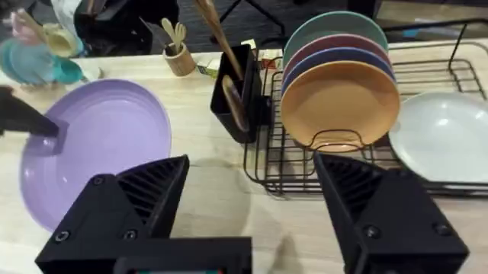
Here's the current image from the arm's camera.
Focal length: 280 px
1. check: width of the orange-tan plate < 9 centimeters? Reply YES or NO.
NO
2. Which is the more faraway one, the white dish or the dark utensil holder?
the white dish
3. I'm wondering how far the orange-tan plate seen at (339, 103) is from the rack seen at (457, 186). I need it in cm.
20.6 centimeters
4. What is the Euclidean distance between the white dish seen at (442, 132) and the dark utensil holder seen at (237, 100)? I need it in cm.
36.3 centimeters
